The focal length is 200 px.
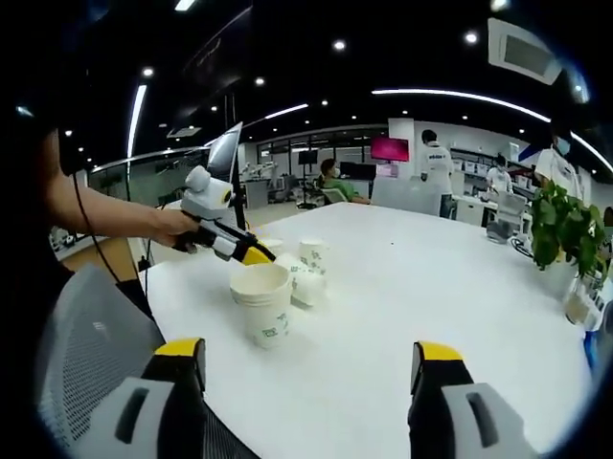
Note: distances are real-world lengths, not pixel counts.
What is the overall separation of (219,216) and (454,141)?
17.409ft

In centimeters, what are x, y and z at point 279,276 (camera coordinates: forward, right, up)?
(25.9, -3.7, -4.1)

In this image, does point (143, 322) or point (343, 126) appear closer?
point (143, 322)

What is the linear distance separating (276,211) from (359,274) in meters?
4.210

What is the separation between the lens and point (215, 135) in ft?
15.692

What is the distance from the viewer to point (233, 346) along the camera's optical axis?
24.5 cm

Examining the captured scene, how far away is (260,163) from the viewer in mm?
5349

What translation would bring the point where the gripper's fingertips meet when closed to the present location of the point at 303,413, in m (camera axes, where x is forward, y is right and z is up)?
(0.027, -0.016, -0.118)

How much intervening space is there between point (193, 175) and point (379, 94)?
13.201 feet

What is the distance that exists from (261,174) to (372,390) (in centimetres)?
544.0

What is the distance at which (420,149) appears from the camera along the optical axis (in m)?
3.940

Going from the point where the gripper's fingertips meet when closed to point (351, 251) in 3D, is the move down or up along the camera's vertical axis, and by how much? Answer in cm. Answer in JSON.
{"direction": "up", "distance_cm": 3.9}

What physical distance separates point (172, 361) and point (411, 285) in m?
0.415

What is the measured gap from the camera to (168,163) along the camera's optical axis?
4.446 metres

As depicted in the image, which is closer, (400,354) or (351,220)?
(400,354)

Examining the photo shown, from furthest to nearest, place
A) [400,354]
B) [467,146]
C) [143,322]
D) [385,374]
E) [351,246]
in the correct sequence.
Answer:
[467,146] > [351,246] > [143,322] > [400,354] > [385,374]

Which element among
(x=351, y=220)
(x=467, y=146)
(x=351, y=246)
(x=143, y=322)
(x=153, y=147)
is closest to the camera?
(x=143, y=322)

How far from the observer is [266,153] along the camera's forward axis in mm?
5310

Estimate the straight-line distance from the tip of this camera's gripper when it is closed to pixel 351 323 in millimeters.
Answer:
183

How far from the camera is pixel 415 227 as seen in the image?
0.774 metres

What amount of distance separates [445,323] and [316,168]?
17.003ft

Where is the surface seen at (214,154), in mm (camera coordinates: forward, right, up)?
(733, -398, 388)

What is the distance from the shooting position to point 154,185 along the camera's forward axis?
434.0 centimetres

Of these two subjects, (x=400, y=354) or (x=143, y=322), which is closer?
(x=400, y=354)

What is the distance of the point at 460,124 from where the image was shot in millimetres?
3102

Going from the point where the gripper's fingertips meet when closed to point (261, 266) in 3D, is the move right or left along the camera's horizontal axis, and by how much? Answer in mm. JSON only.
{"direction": "left", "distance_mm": 73}

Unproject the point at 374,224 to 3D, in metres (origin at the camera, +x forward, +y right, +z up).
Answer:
(0.815, 0.284, 0.089)
